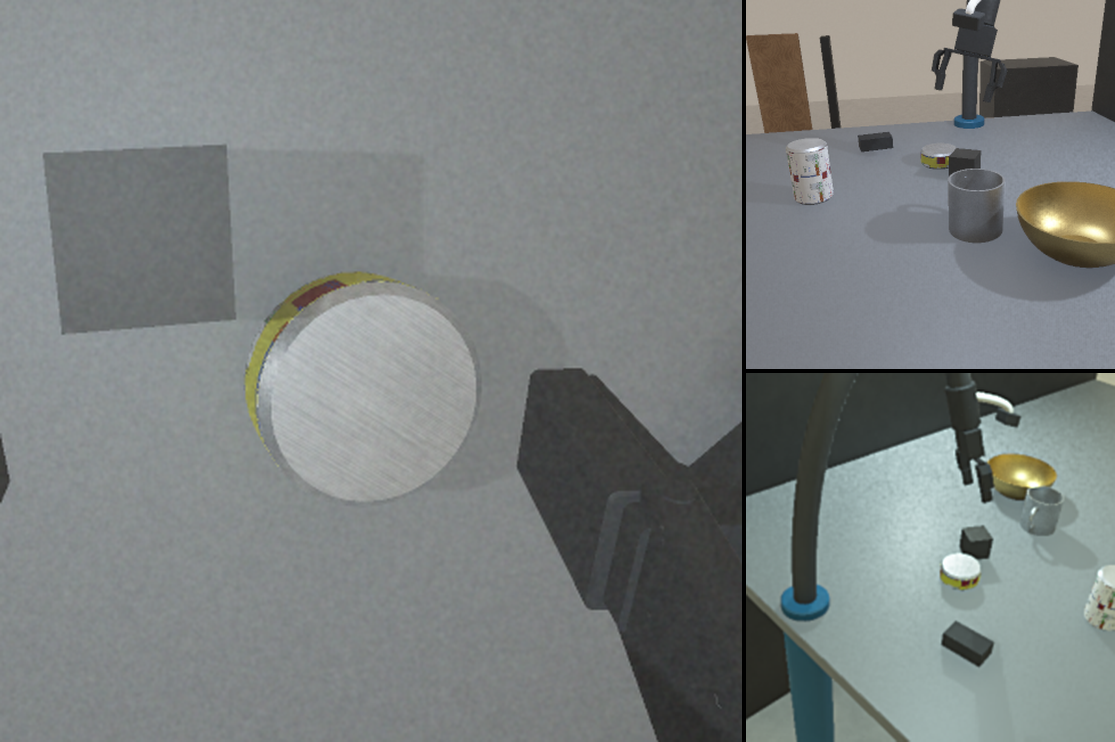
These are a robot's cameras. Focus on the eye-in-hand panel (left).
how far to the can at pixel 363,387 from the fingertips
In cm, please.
14.9 cm

